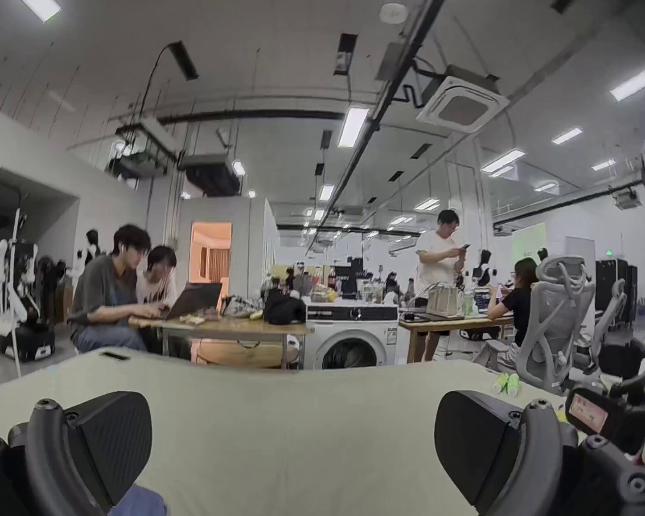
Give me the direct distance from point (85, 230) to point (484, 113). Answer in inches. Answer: Close to 269.1 inches.
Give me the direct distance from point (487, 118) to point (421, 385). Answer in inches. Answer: Close to 144.8 inches.
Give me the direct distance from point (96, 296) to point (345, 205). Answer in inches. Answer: Close to 362.6 inches.
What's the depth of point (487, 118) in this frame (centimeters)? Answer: 280.4 centimeters from the camera.
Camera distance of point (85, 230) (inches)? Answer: The depth is 130.8 inches.
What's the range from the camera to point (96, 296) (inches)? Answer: 39.6 inches.
